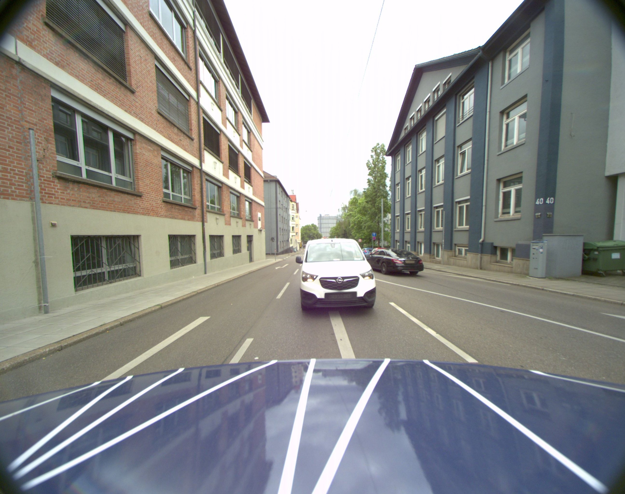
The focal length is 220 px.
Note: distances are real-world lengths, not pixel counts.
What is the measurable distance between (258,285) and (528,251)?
13.1 metres

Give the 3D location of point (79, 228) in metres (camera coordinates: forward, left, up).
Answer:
(6.07, 6.48, 0.58)

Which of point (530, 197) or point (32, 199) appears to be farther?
point (530, 197)

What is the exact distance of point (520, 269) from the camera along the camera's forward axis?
10.9 metres

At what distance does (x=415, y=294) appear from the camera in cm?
748

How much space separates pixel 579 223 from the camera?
32.6 ft

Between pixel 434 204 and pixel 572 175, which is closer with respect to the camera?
pixel 572 175

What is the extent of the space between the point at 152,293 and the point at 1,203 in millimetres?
4425

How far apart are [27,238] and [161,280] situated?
15.0 feet

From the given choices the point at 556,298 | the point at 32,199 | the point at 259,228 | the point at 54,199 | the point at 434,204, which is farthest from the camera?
the point at 259,228

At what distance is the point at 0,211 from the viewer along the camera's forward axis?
14.9ft

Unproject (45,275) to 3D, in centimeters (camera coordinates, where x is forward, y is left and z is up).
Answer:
(531, 649, -63)

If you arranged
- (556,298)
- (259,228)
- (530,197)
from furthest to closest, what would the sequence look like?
1. (259,228)
2. (530,197)
3. (556,298)

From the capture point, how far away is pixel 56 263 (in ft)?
18.1

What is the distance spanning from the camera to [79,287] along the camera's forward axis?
20.2 ft

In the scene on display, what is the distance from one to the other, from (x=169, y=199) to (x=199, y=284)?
420cm

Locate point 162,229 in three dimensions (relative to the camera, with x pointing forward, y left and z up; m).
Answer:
(9.38, 6.47, 0.85)

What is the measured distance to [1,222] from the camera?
179 inches

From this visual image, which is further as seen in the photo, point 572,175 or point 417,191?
point 417,191

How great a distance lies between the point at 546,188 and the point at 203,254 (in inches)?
679

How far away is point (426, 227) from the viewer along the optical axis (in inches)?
791

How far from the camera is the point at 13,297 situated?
4.72m

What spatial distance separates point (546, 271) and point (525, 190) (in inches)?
159
